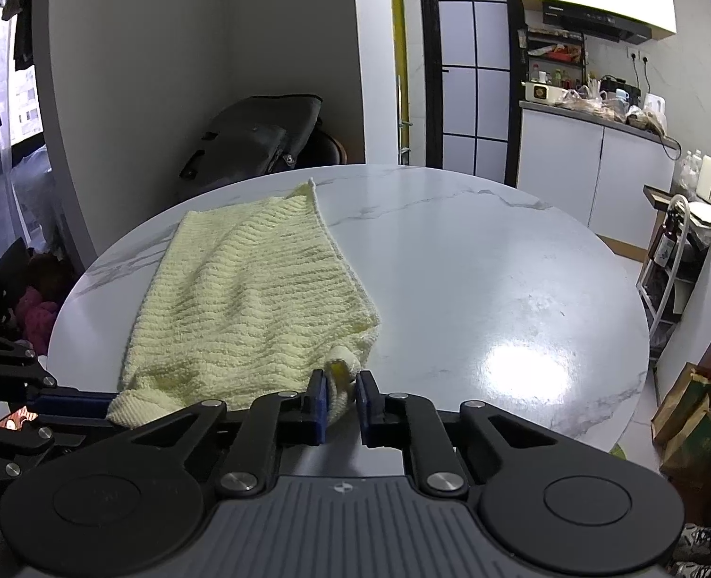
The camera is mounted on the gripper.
Input: Give me the range from the camera to the surface at 434,174.
Output: about 50.9 centimeters
Input: what is distance of the surface at 248,113 to the camera
Output: about 85.5 centimeters
Input: Please tell me the depth of the surface at 354,66 as seen from the camera.
Output: about 80.1 centimeters
Input: The surface at 308,373 or the surface at 400,67, farther from camera?
Output: the surface at 400,67
